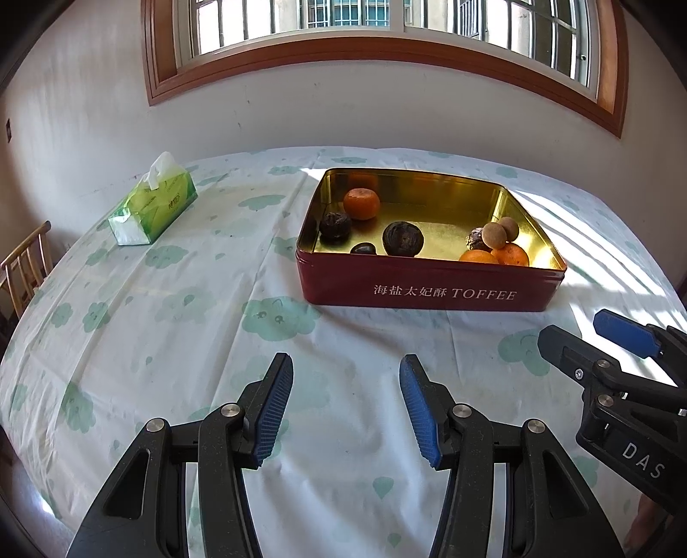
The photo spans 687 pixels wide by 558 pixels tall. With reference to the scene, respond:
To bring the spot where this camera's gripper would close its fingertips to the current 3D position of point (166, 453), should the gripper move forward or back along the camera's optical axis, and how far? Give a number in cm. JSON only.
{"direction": "back", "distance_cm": 7.8}

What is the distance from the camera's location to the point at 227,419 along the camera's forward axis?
6.9 centimetres

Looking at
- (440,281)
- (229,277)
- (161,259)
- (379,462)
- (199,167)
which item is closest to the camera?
(379,462)

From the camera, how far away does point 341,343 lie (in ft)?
0.614

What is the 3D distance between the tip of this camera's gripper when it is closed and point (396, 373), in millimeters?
56

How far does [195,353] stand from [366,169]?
272mm

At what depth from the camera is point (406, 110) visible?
21.22 inches

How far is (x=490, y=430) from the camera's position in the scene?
2.47 inches

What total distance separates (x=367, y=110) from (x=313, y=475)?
711mm

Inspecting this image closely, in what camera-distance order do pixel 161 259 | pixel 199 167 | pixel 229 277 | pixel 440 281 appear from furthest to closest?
1. pixel 199 167
2. pixel 161 259
3. pixel 229 277
4. pixel 440 281

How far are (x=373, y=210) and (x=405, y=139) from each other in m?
0.448

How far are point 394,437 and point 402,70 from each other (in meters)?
0.712

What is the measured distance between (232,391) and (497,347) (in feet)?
0.655

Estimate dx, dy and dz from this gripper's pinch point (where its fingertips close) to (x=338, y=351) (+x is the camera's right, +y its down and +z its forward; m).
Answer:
(-0.005, 0.008, 0.052)

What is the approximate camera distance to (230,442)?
62 mm

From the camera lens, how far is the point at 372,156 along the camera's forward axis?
476mm

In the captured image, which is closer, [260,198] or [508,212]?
[508,212]

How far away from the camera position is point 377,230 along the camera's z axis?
0.939ft

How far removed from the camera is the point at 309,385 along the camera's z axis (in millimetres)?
164

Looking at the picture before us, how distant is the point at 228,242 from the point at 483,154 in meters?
0.674

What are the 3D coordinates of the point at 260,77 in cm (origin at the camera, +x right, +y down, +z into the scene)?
(-22.2, -56.3, 49.9)

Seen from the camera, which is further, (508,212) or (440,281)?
(508,212)

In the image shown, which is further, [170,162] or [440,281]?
[170,162]

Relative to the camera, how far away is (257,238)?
281 mm

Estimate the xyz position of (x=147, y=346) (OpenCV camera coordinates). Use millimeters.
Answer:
(-173, 49, 180)

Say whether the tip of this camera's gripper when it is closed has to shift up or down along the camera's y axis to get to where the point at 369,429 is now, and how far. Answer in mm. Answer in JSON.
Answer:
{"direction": "down", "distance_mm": 49}

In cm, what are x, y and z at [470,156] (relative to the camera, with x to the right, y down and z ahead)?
(34.1, -36.6, 59.2)
